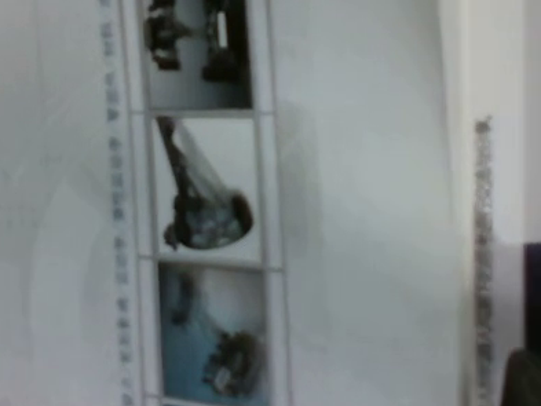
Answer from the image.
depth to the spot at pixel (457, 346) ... 0.135 m
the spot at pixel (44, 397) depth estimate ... 0.169 m
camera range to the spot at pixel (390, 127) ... 0.133 m
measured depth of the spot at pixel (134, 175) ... 0.152 m
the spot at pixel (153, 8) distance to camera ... 0.145 m
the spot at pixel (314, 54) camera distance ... 0.135 m
